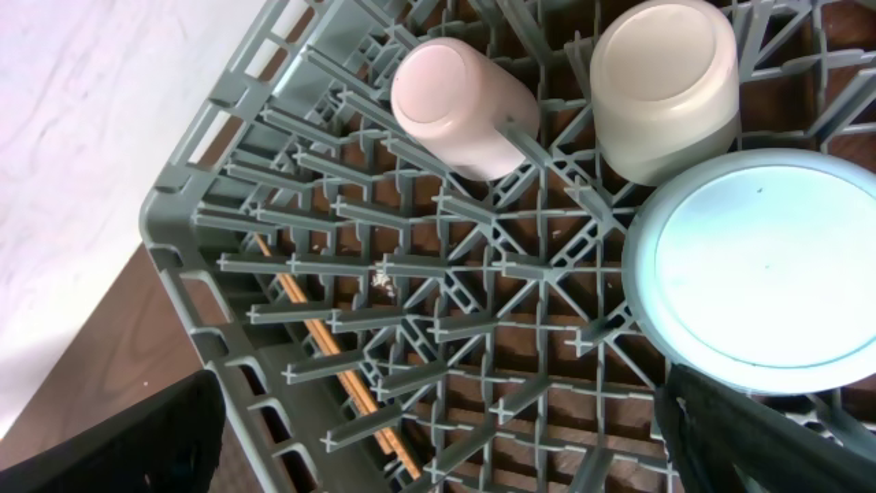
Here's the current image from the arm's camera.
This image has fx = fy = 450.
depth of the pink cup at pixel column 459, row 102
Roughly is fine. -> 24 cm.
depth of the white cup at pixel column 668, row 89
Roughly is fine. -> 19 cm.
What's the pink cup at pixel column 459, row 102's width? Roughly is fine. -> 8 cm.
The grey rack — depth? Roughly is fine. -> 44 cm.
What's the depth of the light-blue bowl in this frame? Roughly is fine. -> 18 cm.
